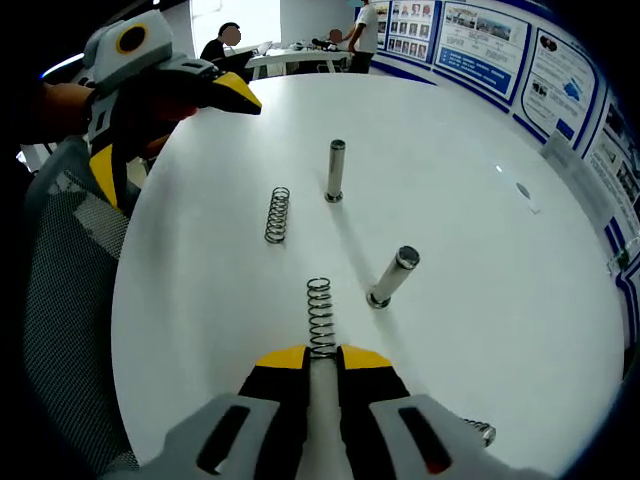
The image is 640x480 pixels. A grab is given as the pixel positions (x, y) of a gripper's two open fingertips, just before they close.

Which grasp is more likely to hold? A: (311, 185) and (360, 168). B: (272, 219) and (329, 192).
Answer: A

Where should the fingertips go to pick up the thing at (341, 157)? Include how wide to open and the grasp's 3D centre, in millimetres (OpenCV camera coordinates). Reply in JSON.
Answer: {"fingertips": [[324, 188], [345, 161]], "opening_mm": 44, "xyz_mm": [10, -61, 168]}

